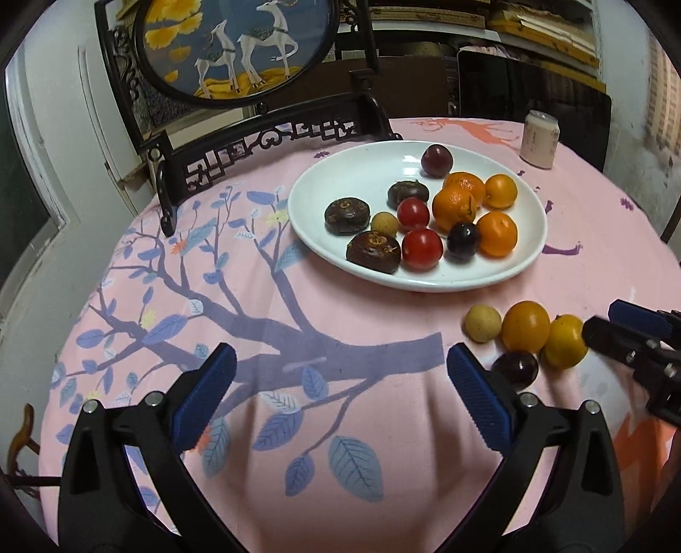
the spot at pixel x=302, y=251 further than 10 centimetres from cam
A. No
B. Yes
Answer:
B. Yes
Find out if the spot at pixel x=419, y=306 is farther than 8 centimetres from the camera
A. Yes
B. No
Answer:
A. Yes
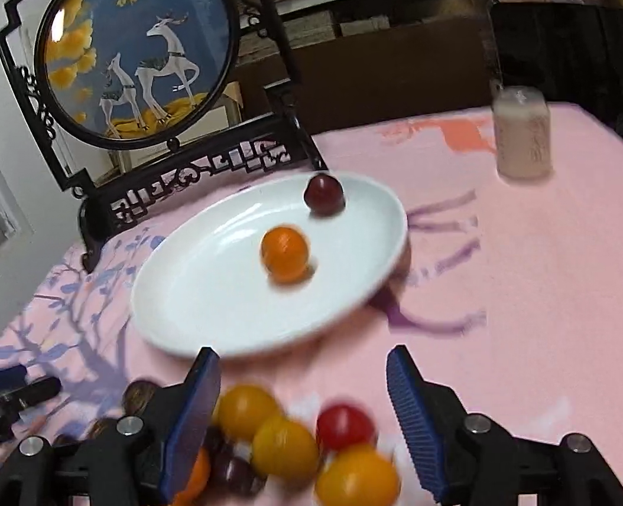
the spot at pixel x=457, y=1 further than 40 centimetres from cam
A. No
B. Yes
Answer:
B. Yes
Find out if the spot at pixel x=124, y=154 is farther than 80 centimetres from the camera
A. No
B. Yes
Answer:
B. Yes
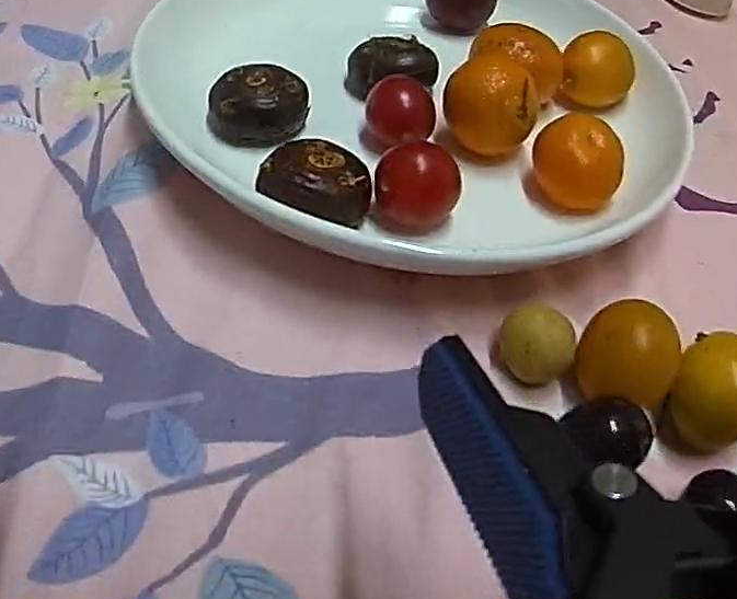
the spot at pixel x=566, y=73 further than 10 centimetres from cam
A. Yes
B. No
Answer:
A. Yes
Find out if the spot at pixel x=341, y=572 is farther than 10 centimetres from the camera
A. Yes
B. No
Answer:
A. Yes
